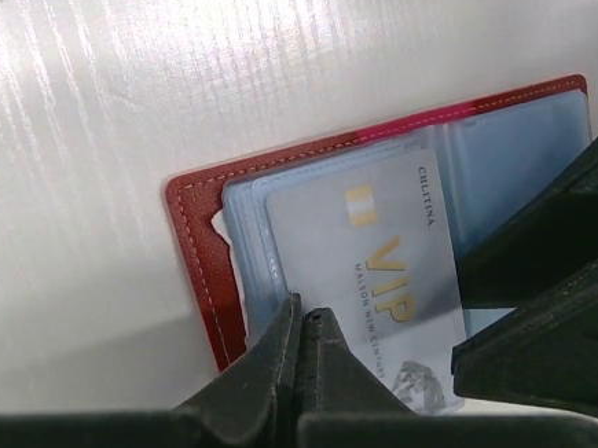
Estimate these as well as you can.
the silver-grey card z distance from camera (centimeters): 16
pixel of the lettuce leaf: not found
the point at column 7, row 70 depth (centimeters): 13
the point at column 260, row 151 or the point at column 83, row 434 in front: point at column 83, row 434
